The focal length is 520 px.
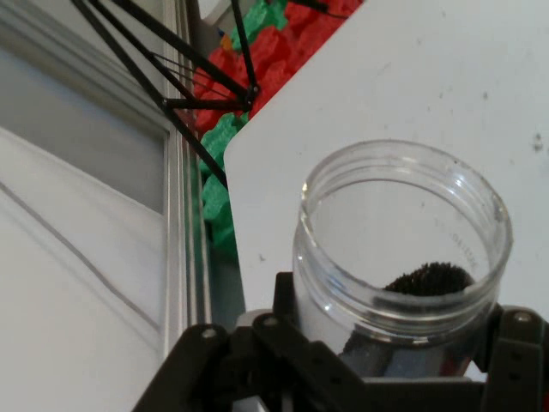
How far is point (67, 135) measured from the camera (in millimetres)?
941

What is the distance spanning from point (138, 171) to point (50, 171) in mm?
209

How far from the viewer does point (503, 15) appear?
0.556 metres

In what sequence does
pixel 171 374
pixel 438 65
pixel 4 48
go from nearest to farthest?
pixel 171 374
pixel 438 65
pixel 4 48

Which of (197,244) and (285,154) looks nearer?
(285,154)

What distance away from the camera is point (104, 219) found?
871 mm

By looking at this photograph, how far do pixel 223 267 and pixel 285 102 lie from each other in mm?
386

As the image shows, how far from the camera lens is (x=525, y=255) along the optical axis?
41.5 cm

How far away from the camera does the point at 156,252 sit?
2.988 feet

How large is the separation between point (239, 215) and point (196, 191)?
0.876ft

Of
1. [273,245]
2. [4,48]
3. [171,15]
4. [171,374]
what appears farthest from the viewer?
[171,15]

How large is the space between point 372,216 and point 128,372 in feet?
2.065

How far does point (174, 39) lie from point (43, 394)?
1.892 feet

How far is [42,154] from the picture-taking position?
858mm

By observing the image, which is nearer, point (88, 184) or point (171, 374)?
point (171, 374)

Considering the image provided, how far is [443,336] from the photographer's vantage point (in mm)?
135

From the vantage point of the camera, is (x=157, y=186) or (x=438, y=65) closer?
(x=438, y=65)

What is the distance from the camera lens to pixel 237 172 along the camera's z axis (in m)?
0.816

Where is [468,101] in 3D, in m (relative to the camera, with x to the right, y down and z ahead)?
(0.198, -0.107, 0.534)

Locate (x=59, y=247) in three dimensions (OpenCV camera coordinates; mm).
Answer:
(-313, 61, 761)

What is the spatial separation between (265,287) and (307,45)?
515 mm

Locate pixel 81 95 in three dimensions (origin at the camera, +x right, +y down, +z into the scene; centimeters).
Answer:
(-38.6, -22.1, 104.7)

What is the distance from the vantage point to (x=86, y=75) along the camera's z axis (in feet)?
3.424
